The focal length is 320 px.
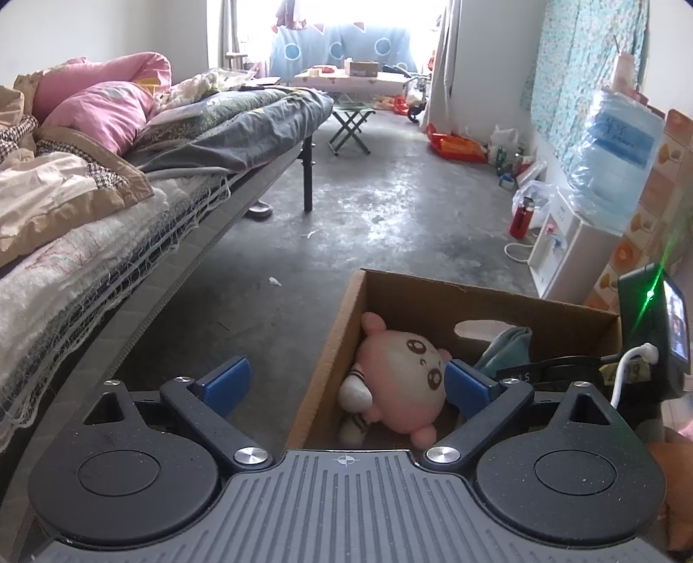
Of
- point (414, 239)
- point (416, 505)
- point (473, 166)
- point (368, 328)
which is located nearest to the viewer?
point (416, 505)

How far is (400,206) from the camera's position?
1.46 meters

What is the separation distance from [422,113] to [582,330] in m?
2.70

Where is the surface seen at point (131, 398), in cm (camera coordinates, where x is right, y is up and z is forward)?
(-6.2, -3.2, 7.5)

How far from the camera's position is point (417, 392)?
0.25 m

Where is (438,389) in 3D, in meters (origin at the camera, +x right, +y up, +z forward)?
(0.077, -0.088, 0.262)

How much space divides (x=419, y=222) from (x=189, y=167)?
3.434 feet

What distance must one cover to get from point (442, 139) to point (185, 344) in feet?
6.51

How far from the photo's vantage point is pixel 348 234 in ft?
4.17

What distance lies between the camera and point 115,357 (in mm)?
478

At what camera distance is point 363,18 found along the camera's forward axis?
2.64 meters

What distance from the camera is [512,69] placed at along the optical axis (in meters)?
1.68

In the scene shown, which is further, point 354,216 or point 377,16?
point 377,16

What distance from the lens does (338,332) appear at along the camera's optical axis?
24.1 centimetres

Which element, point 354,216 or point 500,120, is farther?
point 500,120

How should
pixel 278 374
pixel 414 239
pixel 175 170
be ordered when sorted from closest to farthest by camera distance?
1. pixel 175 170
2. pixel 278 374
3. pixel 414 239

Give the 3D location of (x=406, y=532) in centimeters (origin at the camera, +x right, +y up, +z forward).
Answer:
(0.9, -3.8, 3.9)

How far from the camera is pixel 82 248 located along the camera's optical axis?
1.003 ft

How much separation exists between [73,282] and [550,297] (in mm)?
1216

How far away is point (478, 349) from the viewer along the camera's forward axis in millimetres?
321

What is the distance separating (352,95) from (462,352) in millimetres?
2300

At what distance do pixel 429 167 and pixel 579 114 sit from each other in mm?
989

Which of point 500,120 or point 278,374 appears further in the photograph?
point 500,120
